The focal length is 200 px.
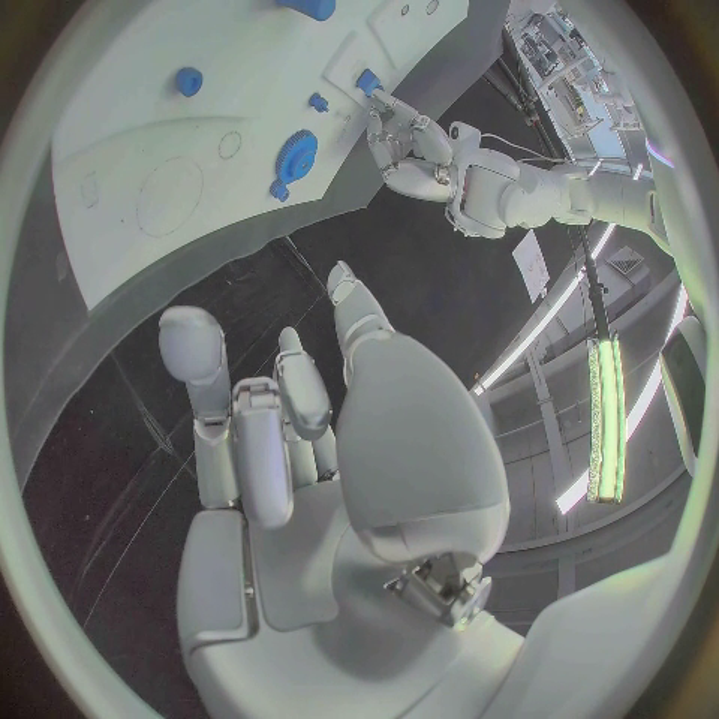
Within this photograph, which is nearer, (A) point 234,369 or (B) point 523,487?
(A) point 234,369

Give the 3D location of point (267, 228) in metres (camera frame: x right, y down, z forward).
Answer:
(-0.140, -0.174, 0.294)

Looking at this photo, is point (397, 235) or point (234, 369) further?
point (397, 235)

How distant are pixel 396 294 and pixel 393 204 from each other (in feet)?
1.16

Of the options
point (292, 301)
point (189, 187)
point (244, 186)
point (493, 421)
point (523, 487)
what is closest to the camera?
point (189, 187)

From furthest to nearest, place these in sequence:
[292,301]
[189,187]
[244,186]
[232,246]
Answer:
[292,301], [232,246], [244,186], [189,187]

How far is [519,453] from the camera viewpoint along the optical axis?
75.95 inches

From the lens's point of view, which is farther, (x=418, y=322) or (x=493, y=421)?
(x=493, y=421)

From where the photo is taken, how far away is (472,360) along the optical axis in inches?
40.68

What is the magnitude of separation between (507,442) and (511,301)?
2002 millimetres

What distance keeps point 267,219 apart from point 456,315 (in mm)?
983

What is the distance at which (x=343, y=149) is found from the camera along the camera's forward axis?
0.901 ft

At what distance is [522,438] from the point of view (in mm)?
1951

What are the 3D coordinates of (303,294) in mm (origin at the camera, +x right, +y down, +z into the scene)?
(-225, -241, 907)

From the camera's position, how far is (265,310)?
787mm

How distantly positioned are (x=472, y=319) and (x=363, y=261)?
0.63 meters

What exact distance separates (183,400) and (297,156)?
0.71 m

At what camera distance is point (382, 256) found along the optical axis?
3.061 feet

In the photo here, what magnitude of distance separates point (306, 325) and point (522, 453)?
2.72m

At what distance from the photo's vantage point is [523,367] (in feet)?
7.11

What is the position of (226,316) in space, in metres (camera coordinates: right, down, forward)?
(-0.468, -0.128, 0.674)

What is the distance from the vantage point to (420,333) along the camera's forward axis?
1021 millimetres

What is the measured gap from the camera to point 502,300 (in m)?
0.94
